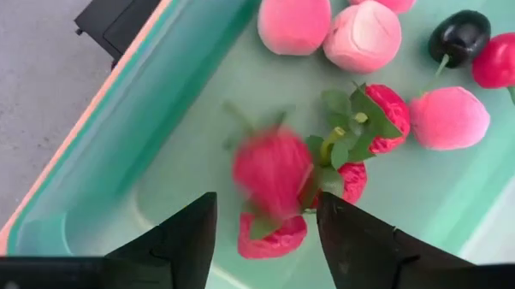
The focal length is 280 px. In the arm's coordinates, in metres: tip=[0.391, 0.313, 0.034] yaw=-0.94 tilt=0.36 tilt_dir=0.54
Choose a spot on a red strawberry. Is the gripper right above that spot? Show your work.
Red strawberry: pixel (272, 171)
Where the gripper would land: (269, 205)
Gap right in the image ≈ 0.001 m
Gap up in the image ≈ 0.013 m
Image right, in the arm's axes = (cos(yaw), sin(yaw)) = (cos(-0.94), sin(-0.94)) = (0.590, -0.808)
Image up, in the arm's axes = (-sin(yaw), cos(yaw)) = (0.808, 0.590)
Move = gap right × image right + gap up × image up = 0.001 × (0.590, -0.808) + 0.013 × (0.808, 0.590) = (0.011, 0.007) m
New position = tip + move = (0.391, 0.313) + (0.011, 0.007) = (0.402, 0.320) m
Distance to move = √(0.011² + 0.007²) = 0.013 m
Lined up (within 0.02 m)? 0.013 < 0.02, so yes
